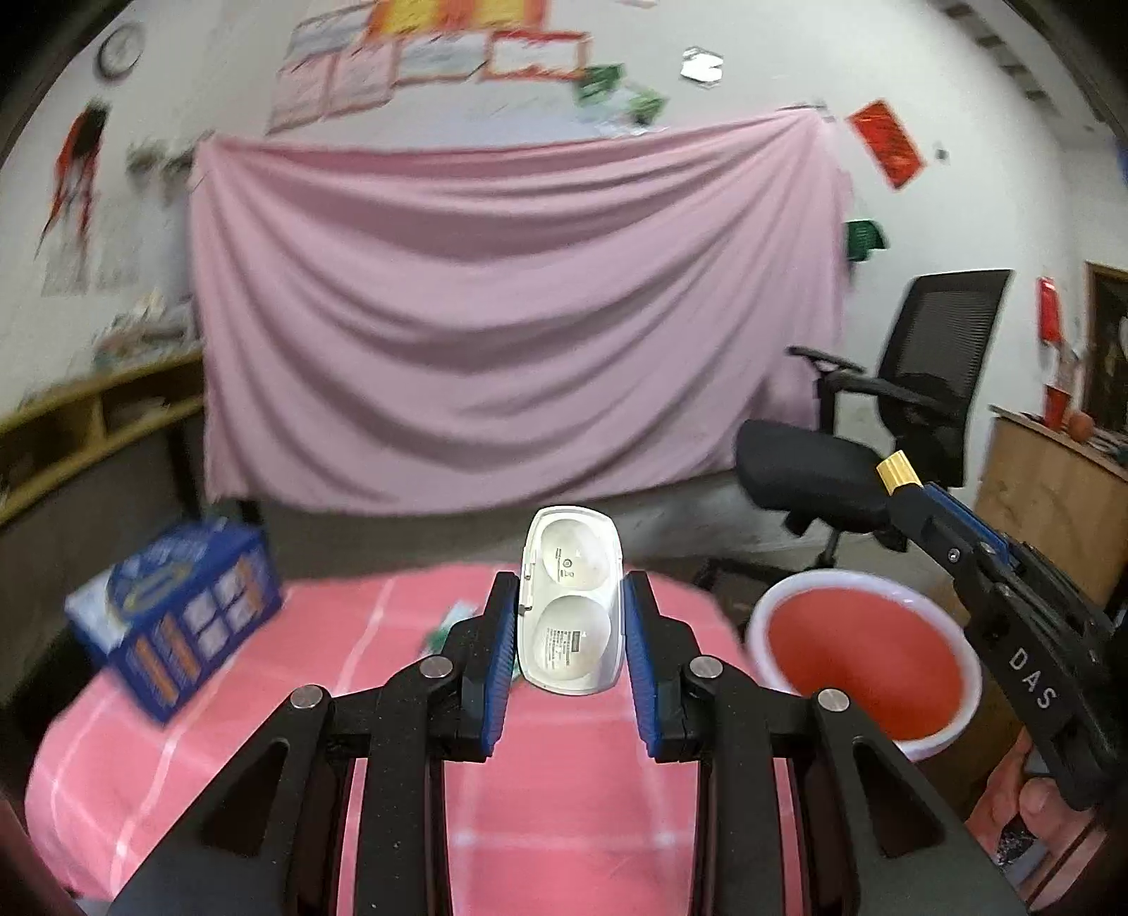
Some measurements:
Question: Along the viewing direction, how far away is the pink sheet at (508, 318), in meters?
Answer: 0.953 m, roughly.

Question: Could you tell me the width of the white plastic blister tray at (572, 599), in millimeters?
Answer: Maybe 25 mm.

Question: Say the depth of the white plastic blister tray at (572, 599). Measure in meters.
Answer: About 0.100 m.

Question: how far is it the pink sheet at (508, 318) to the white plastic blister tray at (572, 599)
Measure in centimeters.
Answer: Somewhere around 95.0 cm.

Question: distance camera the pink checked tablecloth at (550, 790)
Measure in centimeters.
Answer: 19.0 cm.

